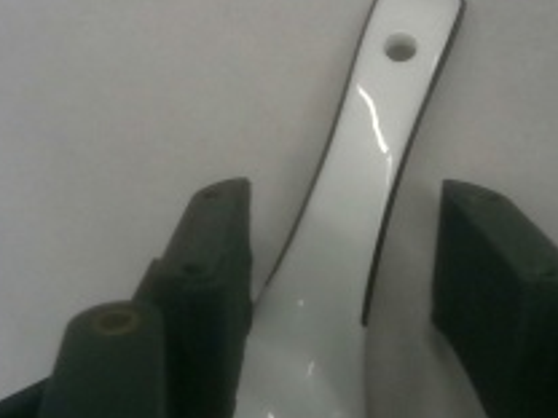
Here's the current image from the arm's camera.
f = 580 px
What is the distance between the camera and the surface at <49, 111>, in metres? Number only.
0.130
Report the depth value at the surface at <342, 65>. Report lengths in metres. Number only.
0.119
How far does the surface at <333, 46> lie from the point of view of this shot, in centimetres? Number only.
12.0
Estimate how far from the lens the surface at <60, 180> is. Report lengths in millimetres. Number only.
127
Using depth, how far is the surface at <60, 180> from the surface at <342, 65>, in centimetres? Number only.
6.5
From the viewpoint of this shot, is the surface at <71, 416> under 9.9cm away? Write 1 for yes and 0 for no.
1
